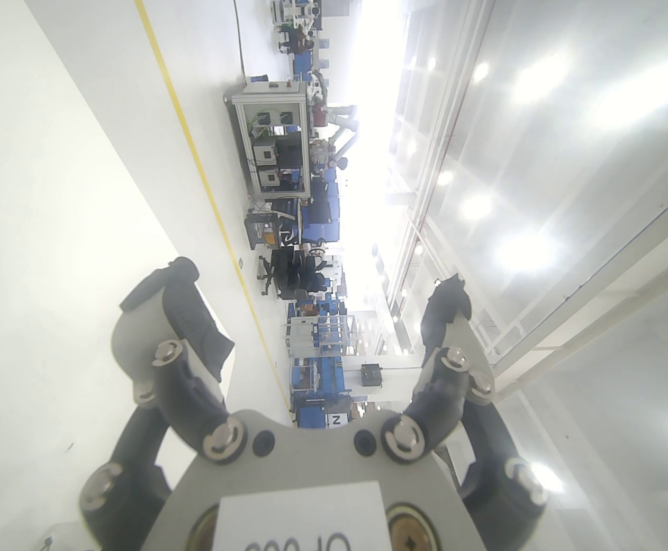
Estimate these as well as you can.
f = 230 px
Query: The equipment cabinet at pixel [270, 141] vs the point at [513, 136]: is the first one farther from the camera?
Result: no
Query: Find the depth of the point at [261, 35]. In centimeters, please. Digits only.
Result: 363.0
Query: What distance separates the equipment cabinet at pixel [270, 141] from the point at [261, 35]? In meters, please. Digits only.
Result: 2.098
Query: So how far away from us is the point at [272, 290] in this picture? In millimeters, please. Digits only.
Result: 4463
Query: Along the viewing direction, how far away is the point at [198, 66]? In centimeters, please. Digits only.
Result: 200.8
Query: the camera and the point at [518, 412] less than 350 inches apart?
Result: yes
